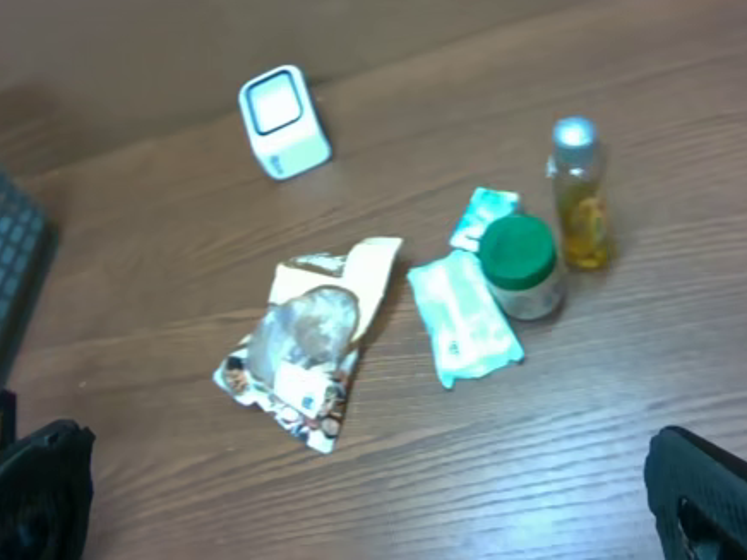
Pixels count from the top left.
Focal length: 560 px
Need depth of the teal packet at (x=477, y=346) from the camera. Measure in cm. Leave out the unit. 50.7
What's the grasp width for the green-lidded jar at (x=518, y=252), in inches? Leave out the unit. 2.4
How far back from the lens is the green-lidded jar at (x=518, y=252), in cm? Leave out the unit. 47.0
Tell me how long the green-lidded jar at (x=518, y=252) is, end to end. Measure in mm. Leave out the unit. 95
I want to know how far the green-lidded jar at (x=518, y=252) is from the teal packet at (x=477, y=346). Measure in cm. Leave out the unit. 9.8
